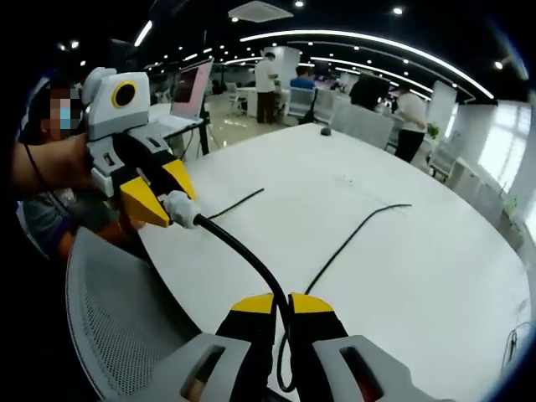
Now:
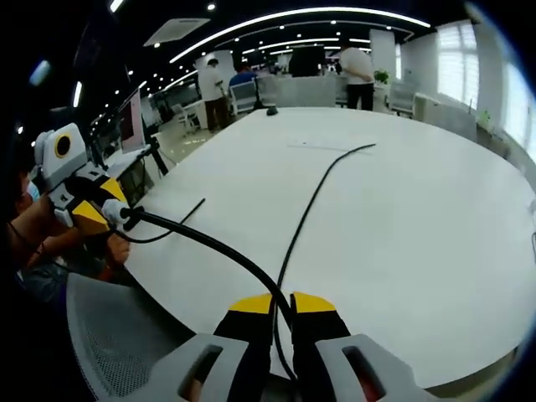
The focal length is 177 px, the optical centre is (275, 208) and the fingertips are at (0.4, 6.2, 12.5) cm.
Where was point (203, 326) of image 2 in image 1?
[209, 320]
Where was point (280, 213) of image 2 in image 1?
[315, 245]
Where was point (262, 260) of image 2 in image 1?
[288, 284]
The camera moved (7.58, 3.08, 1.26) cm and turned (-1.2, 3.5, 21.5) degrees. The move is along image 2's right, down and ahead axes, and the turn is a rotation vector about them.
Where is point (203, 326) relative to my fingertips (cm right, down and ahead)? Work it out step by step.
In image 1: (209, 320)
Lens distortion: too large to triangulate
Estimated depth ≈ 21.1 cm
Right of the camera ≈ -11.0 cm
Down from the camera ≈ 18.1 cm
Offset = (right, down, depth) − fingertips = (-11.0, 18.1, 21.1) − (0.4, 6.2, 12.5) = (-11.4, 11.9, 8.6) cm
Is that point where the fingertips would close? no
